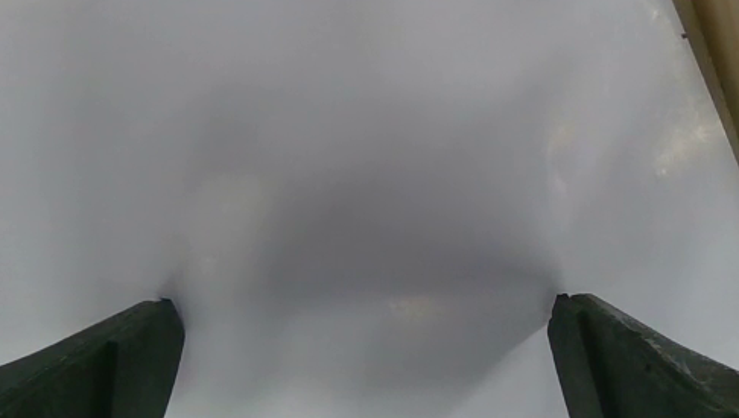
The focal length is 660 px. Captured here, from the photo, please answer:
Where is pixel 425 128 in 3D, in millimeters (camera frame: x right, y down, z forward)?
(12, -17, 138)

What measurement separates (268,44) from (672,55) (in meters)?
0.085

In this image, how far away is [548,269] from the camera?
0.151m

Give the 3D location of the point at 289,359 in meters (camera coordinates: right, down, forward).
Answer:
(-0.019, 0.036, 0.157)

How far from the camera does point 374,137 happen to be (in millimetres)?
139

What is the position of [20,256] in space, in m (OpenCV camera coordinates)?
(-0.075, 0.010, 0.145)

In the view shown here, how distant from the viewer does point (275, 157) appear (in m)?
0.139

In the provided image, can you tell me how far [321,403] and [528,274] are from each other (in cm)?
6.0

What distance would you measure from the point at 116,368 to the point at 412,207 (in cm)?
6.7

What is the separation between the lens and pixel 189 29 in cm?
13.0

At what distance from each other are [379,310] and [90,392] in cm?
6.5

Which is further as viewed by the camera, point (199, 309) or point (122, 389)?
point (199, 309)

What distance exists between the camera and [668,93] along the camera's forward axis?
137mm

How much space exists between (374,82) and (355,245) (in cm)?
3.7

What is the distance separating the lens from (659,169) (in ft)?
0.470

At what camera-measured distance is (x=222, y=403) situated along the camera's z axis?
0.160 meters

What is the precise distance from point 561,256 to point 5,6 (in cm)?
12.7

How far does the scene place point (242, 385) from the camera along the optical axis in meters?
0.159

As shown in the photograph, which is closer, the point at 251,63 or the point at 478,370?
the point at 251,63

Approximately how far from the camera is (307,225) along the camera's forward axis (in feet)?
0.476

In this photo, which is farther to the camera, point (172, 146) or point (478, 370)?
point (478, 370)
